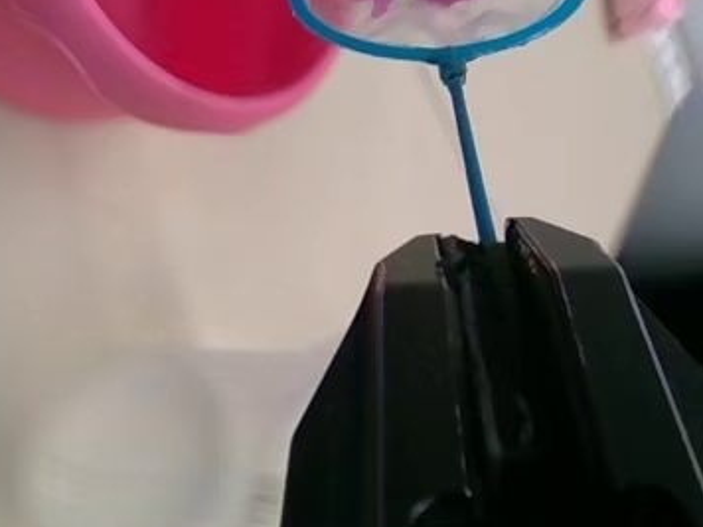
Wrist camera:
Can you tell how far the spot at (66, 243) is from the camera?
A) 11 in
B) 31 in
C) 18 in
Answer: A
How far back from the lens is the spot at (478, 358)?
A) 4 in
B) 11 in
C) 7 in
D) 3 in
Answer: D
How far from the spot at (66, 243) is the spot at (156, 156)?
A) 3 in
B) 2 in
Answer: B
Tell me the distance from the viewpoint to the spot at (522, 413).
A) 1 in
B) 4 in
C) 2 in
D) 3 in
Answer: D
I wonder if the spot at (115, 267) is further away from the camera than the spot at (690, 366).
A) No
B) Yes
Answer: B
